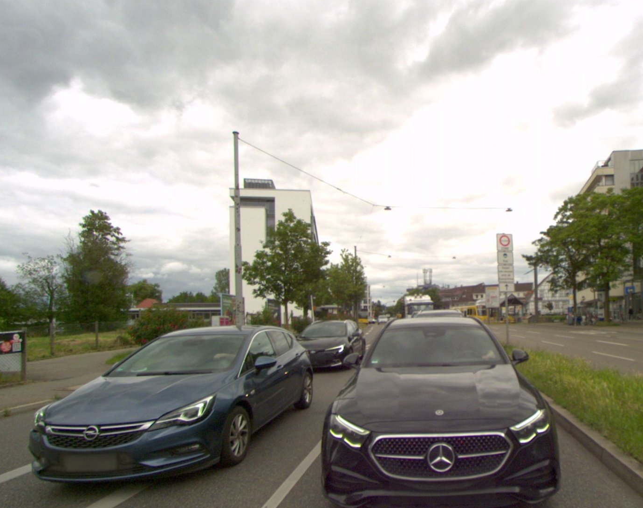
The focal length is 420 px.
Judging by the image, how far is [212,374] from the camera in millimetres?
5636

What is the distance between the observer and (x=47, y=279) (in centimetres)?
5231

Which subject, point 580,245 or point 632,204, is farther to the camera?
point 580,245

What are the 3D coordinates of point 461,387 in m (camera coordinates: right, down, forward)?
(1.28, 1.22, 3.59)

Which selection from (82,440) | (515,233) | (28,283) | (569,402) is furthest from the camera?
(28,283)

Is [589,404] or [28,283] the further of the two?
[28,283]

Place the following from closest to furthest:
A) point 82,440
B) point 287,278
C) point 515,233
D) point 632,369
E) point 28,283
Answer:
point 82,440 → point 632,369 → point 515,233 → point 287,278 → point 28,283

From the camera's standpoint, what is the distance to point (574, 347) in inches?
647

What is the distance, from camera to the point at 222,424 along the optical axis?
4371mm

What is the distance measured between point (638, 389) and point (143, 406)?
612 centimetres

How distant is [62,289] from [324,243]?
35089 mm

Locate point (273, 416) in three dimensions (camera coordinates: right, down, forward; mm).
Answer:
(-577, 2114, 5593)

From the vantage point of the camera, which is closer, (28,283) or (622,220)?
(622,220)

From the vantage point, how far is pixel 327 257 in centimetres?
3063

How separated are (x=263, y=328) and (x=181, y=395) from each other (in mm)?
20700

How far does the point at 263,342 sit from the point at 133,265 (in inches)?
2156

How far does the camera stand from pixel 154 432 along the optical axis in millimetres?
4044

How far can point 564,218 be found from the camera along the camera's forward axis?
3766 cm

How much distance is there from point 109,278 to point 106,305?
10.4 ft

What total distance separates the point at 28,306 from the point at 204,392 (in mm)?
52684

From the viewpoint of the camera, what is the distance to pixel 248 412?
4917 millimetres

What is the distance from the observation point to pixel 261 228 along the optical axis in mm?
80787

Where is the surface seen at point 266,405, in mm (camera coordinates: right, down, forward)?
(-623, 1874, 5362)
